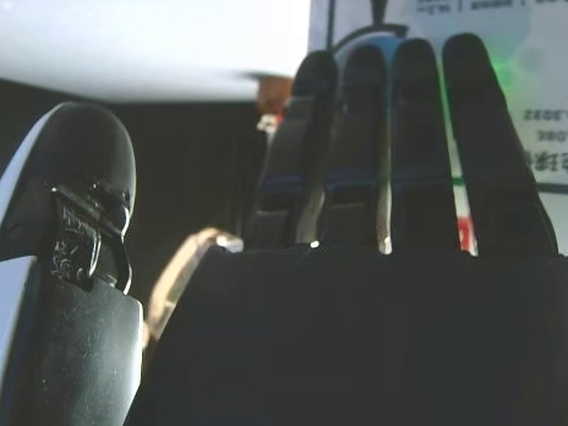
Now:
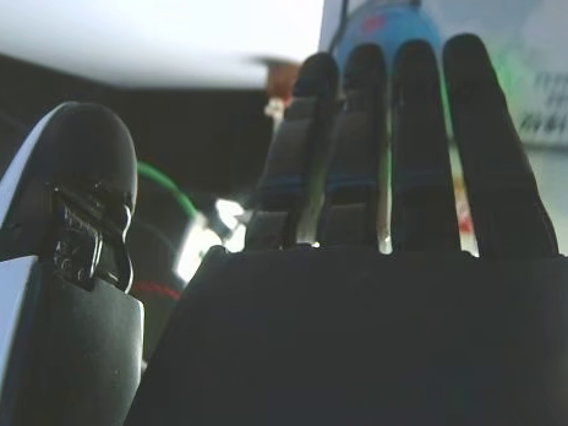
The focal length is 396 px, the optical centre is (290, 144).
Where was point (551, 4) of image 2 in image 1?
[538, 37]
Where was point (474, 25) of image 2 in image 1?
hidden
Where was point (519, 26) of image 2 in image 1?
[506, 60]
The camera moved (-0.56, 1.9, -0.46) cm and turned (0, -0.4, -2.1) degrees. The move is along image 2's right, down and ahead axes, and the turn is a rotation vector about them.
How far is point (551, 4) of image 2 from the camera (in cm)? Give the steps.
Match in image 1: (538, 37)
Lens distortion: small
With the camera's turn undone = (538, 37) rotated by (0, 0.4, 2.1) degrees = (546, 46)
Disparity in y = 46 − 4 = 42 px
Pixels from centre = 46 − 144 = -98 px
Depth = (focal length × move down − pixels from centre × move ahead) / disparity = (396 × 1.9 − (-98) × (-0.46)) / 42 = (752.4 − 45.08) / 42 = 707.32 / 42 = 16.8 cm
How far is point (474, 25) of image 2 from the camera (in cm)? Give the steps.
Match in image 1: hidden, so can't triangulate
Estimated depth ≈ 17.8 cm
